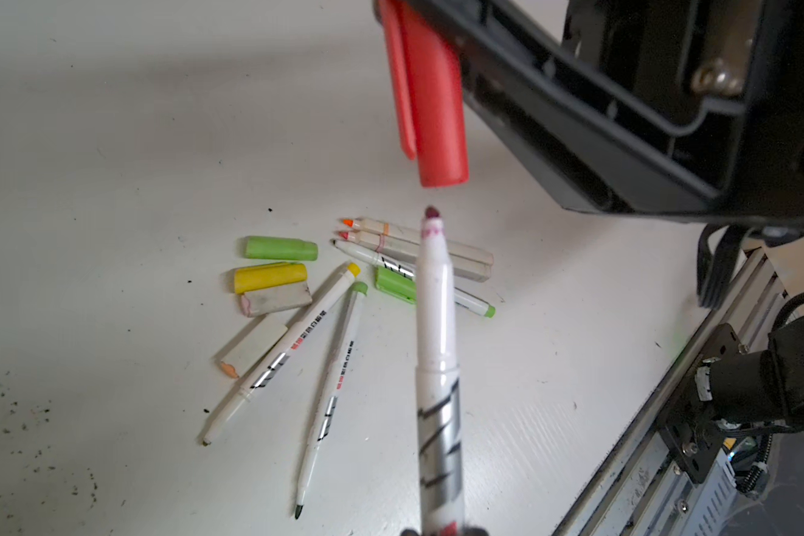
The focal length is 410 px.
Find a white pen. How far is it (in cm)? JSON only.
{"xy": [346, 341], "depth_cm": 26.2}
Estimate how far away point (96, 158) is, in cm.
22.2
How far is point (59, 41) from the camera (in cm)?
22.9
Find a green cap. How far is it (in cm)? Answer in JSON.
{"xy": [265, 247], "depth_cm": 24.5}
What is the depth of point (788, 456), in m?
0.484
